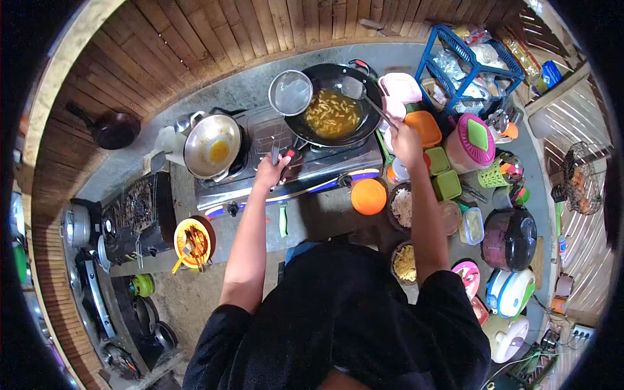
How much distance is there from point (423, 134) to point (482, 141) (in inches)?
10.03

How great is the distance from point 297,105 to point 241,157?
10.60 inches

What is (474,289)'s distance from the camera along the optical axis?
2.101ft

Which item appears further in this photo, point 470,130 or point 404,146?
point 470,130

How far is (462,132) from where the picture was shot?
54.7 cm

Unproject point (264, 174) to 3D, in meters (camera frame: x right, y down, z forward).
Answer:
(-0.122, -0.068, 0.473)

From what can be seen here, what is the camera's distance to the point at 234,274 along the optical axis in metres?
0.342

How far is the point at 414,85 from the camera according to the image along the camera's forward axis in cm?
68.4

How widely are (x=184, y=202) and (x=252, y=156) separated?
1.381 ft

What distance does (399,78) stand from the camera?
0.691 meters

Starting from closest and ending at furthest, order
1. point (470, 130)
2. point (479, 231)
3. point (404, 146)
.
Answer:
point (404, 146), point (470, 130), point (479, 231)

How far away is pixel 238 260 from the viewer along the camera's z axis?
0.357 metres

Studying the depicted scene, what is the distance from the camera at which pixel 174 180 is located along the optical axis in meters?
0.787

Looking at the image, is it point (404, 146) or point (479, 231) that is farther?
point (479, 231)

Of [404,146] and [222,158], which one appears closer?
[404,146]

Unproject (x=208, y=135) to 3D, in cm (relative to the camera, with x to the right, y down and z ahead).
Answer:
(-39.6, -25.1, 63.6)

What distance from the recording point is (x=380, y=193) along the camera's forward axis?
0.667m

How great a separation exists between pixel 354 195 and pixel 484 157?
54.0 centimetres

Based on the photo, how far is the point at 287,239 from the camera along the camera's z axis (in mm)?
739

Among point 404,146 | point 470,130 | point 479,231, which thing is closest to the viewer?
point 404,146

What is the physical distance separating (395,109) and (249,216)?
2.095ft

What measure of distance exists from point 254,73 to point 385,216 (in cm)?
71.6

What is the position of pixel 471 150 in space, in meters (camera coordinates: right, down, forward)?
(0.574, -0.193, 0.544)
